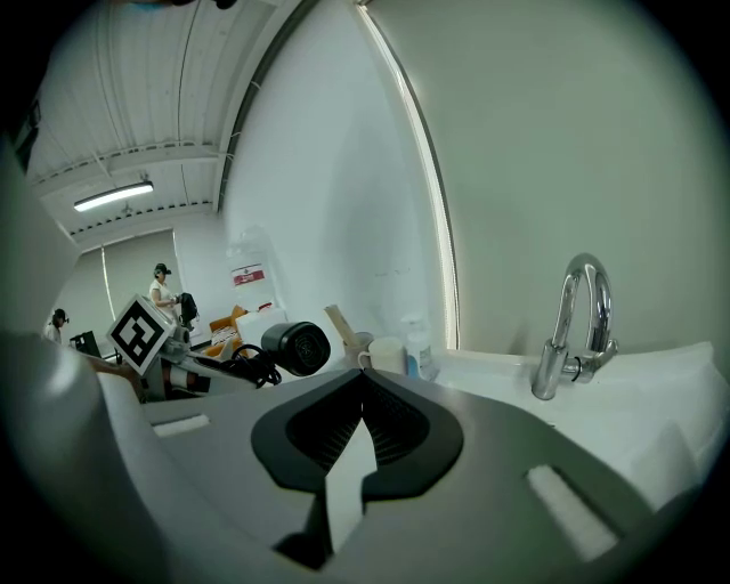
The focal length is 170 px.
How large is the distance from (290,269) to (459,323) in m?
0.78

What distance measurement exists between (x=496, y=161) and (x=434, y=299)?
1.282 feet

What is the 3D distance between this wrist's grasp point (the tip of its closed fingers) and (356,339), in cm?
35.5

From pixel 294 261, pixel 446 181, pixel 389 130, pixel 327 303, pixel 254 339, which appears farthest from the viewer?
pixel 254 339

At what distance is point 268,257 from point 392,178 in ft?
3.13

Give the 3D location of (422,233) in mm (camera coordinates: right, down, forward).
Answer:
(124, -123, 367)

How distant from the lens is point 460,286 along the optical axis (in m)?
0.46

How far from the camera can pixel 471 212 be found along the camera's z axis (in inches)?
15.43

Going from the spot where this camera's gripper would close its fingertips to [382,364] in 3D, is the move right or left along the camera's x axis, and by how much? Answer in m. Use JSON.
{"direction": "right", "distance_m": 0.042}

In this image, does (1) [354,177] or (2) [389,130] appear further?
(1) [354,177]

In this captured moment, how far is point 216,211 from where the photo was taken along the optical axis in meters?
2.51

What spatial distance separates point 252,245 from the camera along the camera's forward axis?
0.96 m

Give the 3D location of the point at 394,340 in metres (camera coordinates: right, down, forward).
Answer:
(0.066, 0.128, 0.408)

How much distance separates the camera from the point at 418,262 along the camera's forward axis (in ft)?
1.24

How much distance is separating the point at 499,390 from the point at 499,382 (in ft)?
0.06

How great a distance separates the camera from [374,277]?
0.48 meters

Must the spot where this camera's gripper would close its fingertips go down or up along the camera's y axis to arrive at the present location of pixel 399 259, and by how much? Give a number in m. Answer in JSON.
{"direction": "up", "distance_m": 0.122}

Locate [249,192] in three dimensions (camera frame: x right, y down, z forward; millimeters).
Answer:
(-953, -775, 1126)

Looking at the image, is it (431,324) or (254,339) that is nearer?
(431,324)

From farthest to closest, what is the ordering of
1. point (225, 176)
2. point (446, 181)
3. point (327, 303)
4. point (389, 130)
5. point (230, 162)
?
1. point (225, 176)
2. point (230, 162)
3. point (327, 303)
4. point (446, 181)
5. point (389, 130)

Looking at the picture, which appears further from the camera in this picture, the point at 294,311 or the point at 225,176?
the point at 225,176

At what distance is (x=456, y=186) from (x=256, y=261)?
1111 mm

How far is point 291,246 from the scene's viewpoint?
774 millimetres

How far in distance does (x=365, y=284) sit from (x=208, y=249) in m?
3.59

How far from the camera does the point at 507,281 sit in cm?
37.3

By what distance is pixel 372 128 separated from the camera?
0.35 m

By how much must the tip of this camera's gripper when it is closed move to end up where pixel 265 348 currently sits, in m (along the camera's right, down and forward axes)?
(-0.140, 0.034, 0.113)
